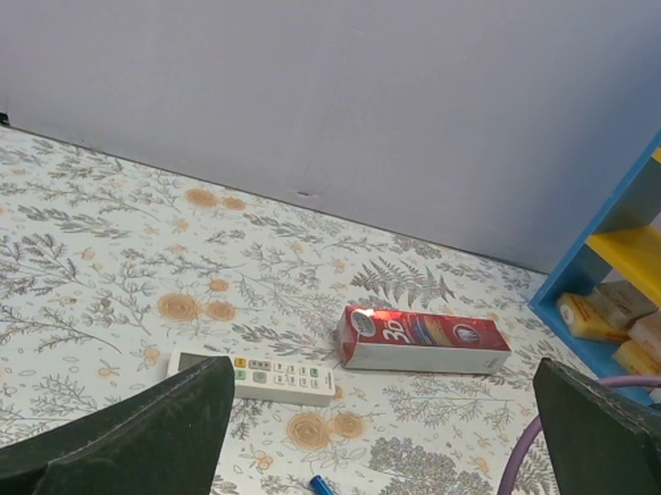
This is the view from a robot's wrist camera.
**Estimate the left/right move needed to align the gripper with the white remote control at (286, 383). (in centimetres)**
Something like 9.4 centimetres left.

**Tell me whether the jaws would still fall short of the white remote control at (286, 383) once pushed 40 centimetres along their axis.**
No.

